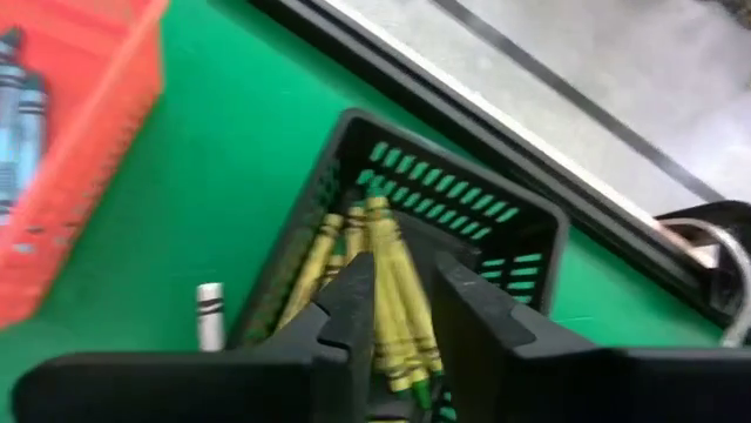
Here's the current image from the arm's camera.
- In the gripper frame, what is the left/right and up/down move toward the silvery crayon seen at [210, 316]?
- Left: 8.4 cm, down: 4.9 cm.
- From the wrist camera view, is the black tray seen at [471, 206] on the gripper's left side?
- No.
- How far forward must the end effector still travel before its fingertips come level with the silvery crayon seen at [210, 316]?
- Around 4.6 cm.
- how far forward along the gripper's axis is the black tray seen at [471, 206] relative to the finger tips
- Around 8.1 cm.
